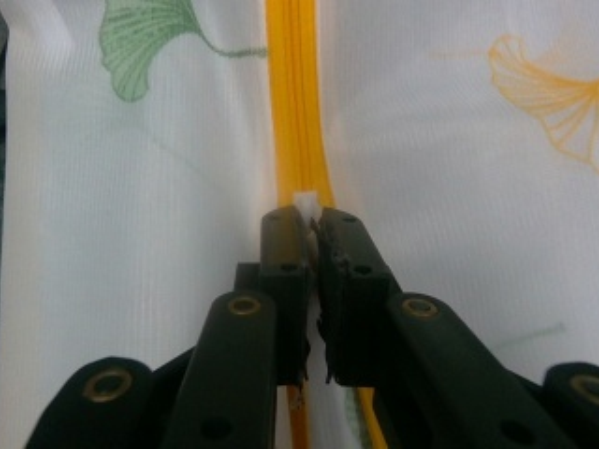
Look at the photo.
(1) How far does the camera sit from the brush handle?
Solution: I can't tell, because I don't see any brush handle.
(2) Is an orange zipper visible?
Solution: yes
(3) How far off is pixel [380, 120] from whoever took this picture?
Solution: approximately 4 inches
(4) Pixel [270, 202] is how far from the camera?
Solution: approximately 4 inches
